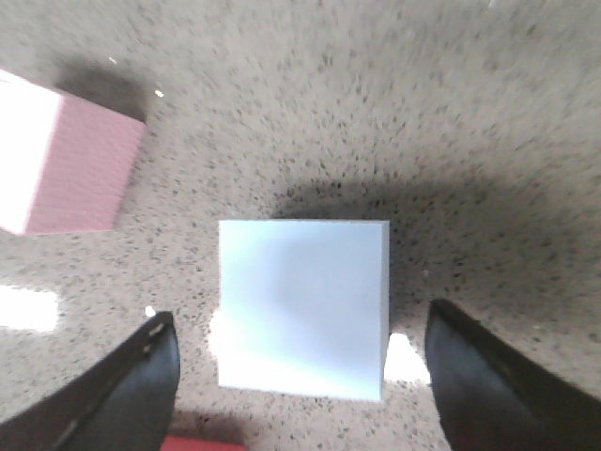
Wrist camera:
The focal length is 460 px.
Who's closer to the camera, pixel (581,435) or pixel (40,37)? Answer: pixel (581,435)
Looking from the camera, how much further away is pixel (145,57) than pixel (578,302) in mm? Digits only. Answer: 44
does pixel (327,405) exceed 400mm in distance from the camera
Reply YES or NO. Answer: NO
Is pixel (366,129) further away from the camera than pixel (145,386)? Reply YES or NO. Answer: YES
